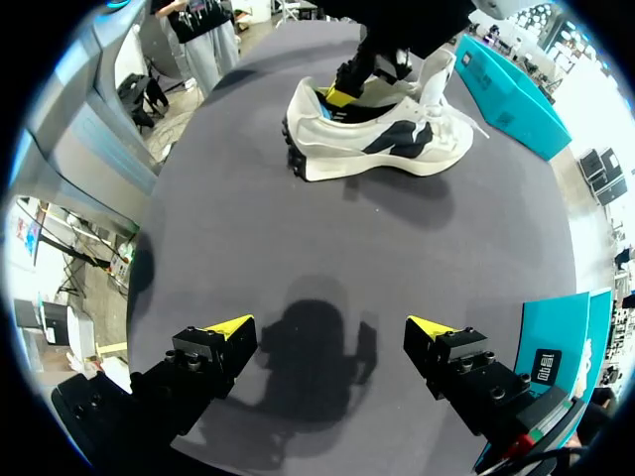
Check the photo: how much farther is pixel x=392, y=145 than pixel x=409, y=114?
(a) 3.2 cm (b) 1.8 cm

a

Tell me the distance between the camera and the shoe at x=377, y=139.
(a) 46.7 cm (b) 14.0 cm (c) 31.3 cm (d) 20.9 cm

d

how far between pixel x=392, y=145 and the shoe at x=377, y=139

2.4 cm

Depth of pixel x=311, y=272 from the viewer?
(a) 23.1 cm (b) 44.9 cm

a

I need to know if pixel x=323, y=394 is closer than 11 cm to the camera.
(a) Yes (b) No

b

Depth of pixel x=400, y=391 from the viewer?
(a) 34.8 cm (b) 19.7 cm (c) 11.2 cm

b

